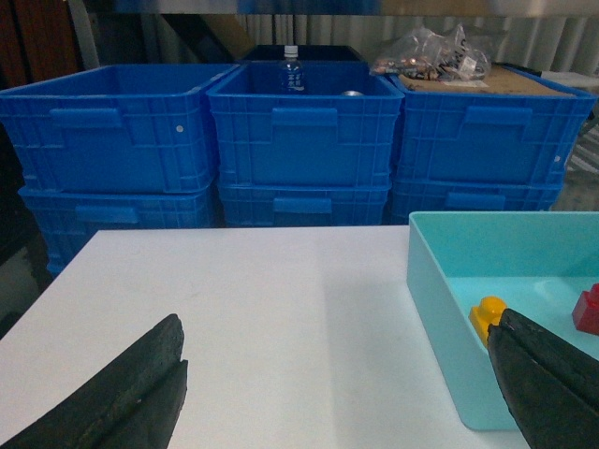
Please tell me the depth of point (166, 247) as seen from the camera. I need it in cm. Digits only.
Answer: 58.9
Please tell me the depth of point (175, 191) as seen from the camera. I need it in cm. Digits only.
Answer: 62.3
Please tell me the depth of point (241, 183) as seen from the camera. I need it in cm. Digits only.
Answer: 66.7
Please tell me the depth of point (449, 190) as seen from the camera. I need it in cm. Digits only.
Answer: 70.0
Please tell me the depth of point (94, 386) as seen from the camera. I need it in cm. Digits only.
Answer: 7.2
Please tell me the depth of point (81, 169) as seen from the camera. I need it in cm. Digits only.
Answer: 60.6
